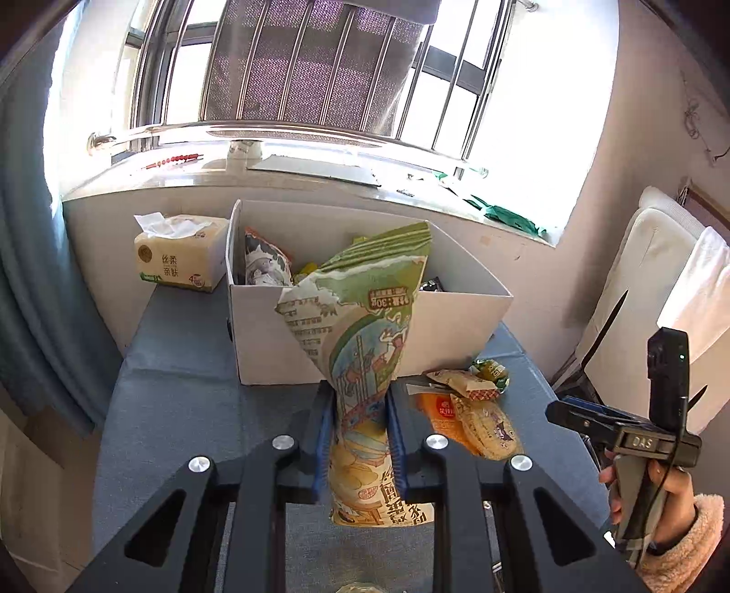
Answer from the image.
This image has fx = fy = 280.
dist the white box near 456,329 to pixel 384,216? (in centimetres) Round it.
20
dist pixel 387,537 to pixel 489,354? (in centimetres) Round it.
30
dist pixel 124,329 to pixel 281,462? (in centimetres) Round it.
67
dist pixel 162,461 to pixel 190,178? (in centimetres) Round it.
46
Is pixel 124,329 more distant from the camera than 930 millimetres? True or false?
False.
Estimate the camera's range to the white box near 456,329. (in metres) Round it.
0.28
